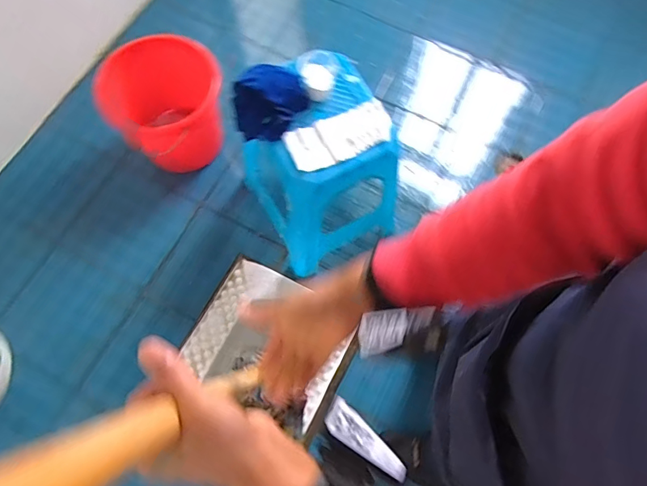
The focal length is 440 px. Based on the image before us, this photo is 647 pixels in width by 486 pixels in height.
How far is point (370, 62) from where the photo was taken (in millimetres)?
1469

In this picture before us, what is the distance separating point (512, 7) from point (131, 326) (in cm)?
163.3

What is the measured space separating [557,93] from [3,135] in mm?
1797

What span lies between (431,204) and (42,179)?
1220mm

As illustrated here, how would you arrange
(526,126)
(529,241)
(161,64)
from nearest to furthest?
(529,241), (161,64), (526,126)

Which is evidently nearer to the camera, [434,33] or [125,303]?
[125,303]

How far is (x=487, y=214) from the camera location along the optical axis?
338mm

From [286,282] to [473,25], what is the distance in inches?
42.87

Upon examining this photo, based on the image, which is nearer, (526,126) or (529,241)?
(529,241)

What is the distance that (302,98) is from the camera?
0.910 meters

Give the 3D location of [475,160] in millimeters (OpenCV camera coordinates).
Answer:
(493, -266, 1437)

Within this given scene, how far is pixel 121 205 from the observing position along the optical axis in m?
1.333

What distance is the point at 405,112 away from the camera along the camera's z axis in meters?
1.425

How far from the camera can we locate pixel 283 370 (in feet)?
1.528

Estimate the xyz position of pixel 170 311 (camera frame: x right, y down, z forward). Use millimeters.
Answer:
(-410, 185, 1190)

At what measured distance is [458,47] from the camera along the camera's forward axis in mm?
1516

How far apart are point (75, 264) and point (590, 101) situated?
5.391ft

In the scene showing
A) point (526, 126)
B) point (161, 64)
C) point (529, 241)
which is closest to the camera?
point (529, 241)

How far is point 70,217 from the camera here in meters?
1.318

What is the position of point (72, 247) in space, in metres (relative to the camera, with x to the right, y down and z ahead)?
(-0.724, 0.012, 1.275)

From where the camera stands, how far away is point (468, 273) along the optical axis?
1.160 feet

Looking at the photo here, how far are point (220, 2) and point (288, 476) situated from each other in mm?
1693

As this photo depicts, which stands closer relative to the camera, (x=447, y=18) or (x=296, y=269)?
(x=296, y=269)
